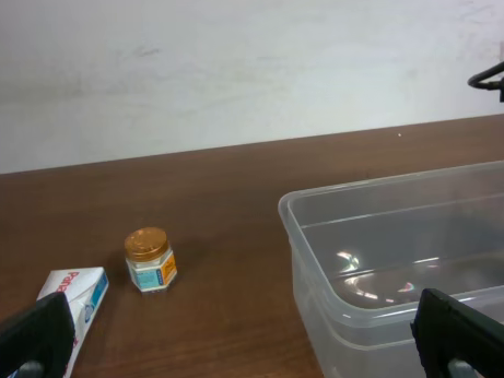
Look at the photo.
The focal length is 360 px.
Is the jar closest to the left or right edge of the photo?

left

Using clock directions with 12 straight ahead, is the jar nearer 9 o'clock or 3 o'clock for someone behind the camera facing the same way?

9 o'clock

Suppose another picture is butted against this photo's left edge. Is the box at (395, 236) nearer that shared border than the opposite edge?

no

